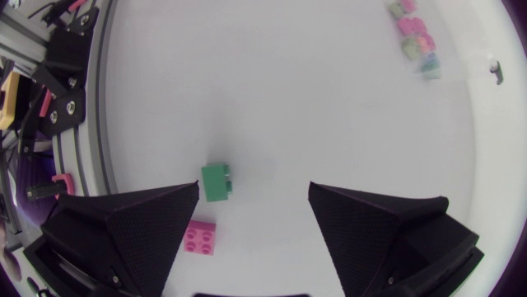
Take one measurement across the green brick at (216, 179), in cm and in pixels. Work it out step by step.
Physical size ≈ 3.5 cm
Edges: (214, 162), (220, 201)
Size in the image = √((220 - 214)² + (201 - 162)²) = 39 px
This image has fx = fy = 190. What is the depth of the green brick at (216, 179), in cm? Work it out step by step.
Depth = focal length × physical size / size in the image = 190 × 3.5 / 39 = 17.1 cm
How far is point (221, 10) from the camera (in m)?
0.191
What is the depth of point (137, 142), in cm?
17.7
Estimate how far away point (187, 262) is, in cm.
17.9
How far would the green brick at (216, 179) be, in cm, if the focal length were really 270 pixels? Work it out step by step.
Depth = focal length × physical size / size in the image = 270 × 3.5 / 39 = 24.2 cm
